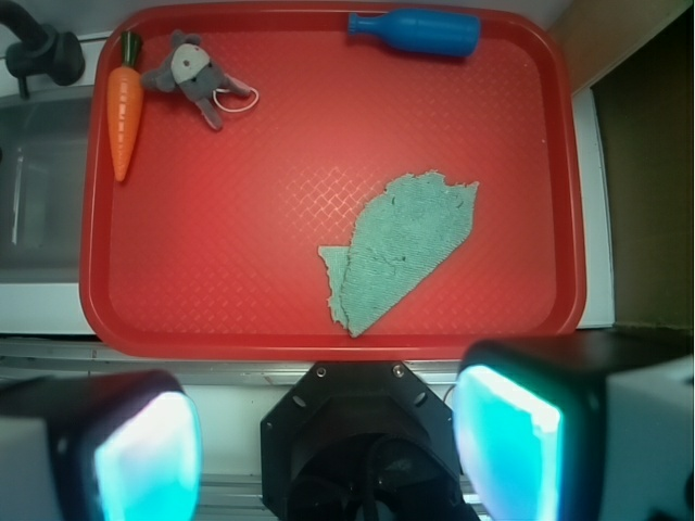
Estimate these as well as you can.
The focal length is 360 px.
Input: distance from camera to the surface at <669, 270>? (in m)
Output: Around 0.250 meters.
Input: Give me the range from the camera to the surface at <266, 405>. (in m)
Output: Somewhere near 0.281 meters.
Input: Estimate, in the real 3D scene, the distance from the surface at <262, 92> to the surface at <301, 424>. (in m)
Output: Straight line: 0.269 meters.
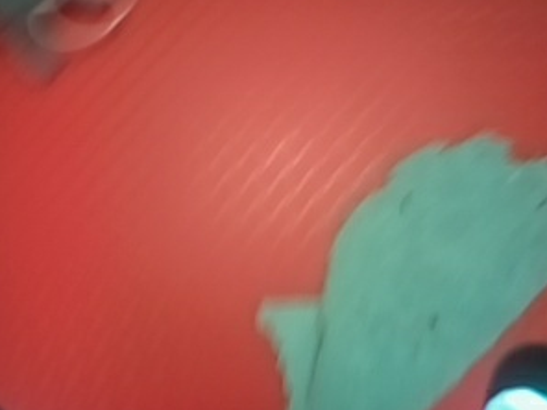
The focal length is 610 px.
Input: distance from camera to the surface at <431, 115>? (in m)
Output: Around 0.252 meters.
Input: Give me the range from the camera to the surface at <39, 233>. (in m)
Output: Somewhere near 0.247 meters.
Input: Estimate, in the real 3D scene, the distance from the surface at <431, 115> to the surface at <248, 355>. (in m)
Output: Straight line: 0.123 meters.
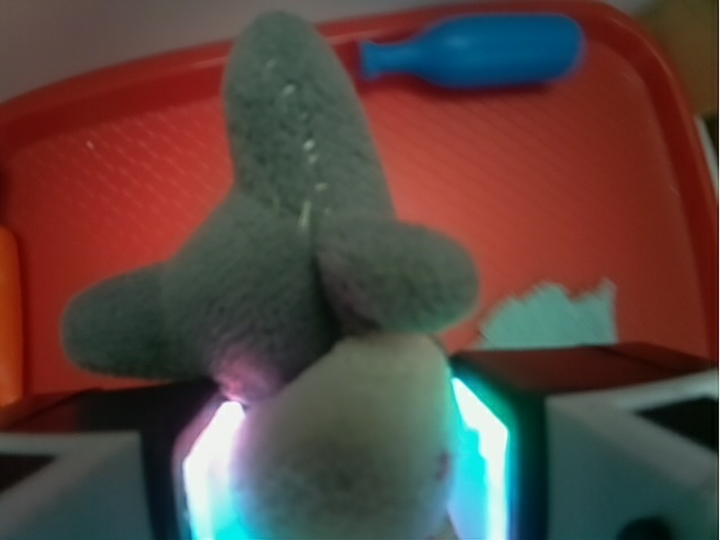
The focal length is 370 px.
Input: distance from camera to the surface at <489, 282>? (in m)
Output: Around 0.187 meters.
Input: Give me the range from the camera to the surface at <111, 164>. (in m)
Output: Somewhere near 0.174 meters.
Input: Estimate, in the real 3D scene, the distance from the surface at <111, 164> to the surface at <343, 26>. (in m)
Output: Straight line: 0.135 meters.
